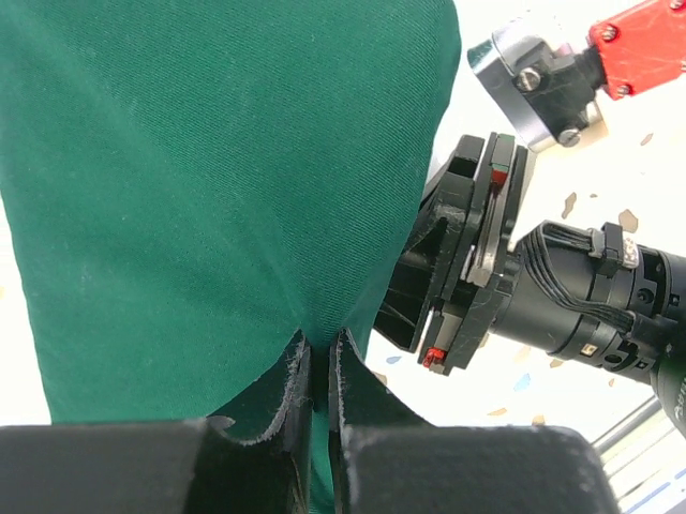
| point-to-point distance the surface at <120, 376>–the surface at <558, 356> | 19.9 centimeters. |
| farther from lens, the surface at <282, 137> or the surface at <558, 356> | The surface at <558, 356>. |
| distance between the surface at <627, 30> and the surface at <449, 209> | 7.0 centimeters. |
